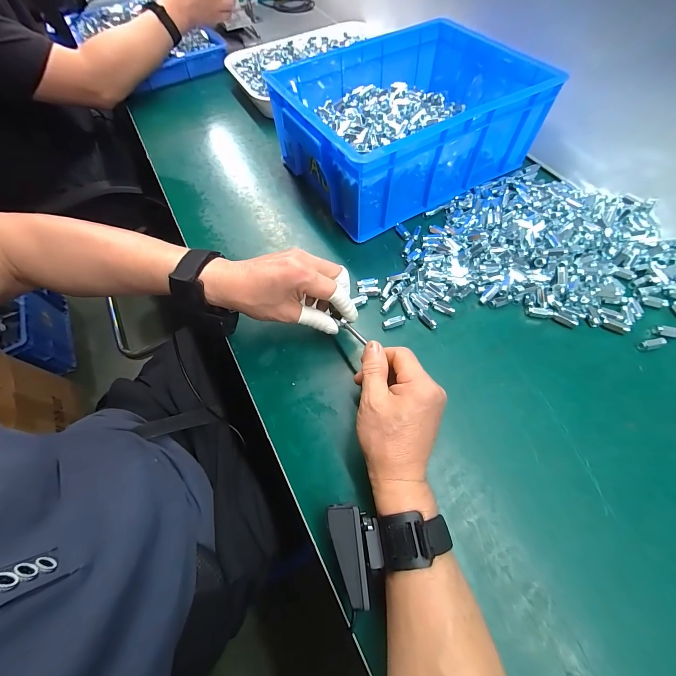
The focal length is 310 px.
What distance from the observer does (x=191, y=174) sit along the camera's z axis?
54.7 centimetres

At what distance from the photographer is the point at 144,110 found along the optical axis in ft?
2.155

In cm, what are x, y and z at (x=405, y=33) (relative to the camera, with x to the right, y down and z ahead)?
(10.9, -49.4, 50.5)

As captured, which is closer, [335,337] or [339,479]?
[339,479]

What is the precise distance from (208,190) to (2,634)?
543 millimetres

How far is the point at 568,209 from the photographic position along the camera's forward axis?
1.374ft

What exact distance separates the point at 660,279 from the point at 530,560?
0.379 meters

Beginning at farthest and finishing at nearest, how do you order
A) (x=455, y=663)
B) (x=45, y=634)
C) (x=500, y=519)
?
(x=500, y=519) > (x=455, y=663) > (x=45, y=634)

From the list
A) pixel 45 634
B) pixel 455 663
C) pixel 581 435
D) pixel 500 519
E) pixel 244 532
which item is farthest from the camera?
pixel 244 532

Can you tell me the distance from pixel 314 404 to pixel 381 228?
0.273 metres

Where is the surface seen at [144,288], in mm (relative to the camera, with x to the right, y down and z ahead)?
(-200, -51, 323)

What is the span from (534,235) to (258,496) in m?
0.510

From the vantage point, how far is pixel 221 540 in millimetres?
386

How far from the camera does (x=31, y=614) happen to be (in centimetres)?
16.7

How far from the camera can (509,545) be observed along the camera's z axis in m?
0.277

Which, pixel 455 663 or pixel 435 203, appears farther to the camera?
pixel 435 203

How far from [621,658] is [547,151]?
24.18 inches

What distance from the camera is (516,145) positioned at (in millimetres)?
480

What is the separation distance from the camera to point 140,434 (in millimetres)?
414

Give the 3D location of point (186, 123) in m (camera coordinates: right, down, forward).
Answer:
(-0.309, -0.439, 0.637)

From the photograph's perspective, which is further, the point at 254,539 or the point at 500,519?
the point at 254,539

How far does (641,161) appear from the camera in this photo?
42.5cm

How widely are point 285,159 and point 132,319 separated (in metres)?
1.037
